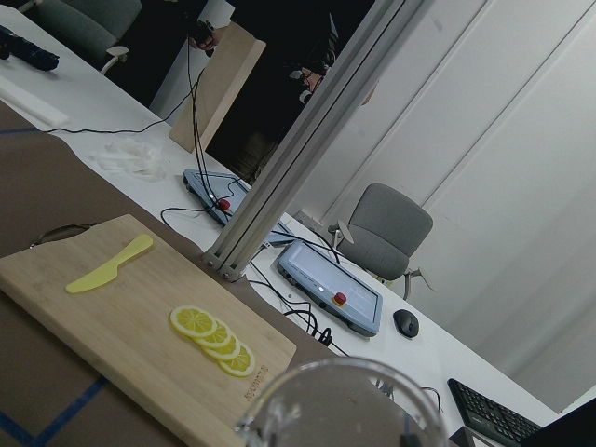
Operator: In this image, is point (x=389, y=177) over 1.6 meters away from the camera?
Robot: Yes.
